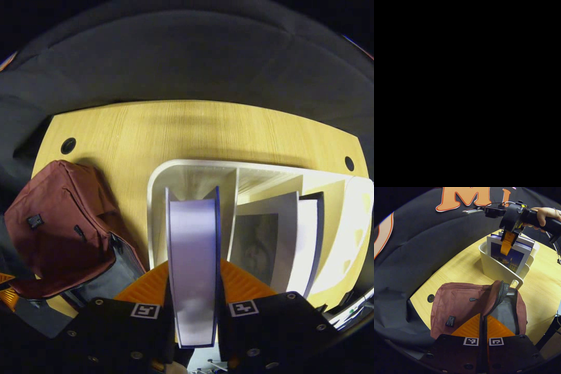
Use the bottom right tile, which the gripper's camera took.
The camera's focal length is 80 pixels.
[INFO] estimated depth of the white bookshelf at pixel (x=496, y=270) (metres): 0.337
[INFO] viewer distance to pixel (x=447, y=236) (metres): 0.381
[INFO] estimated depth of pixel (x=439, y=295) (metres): 0.342
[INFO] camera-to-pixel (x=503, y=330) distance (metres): 0.080
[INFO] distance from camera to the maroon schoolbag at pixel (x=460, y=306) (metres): 0.313
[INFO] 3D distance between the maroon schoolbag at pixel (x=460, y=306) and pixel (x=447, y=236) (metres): 0.399
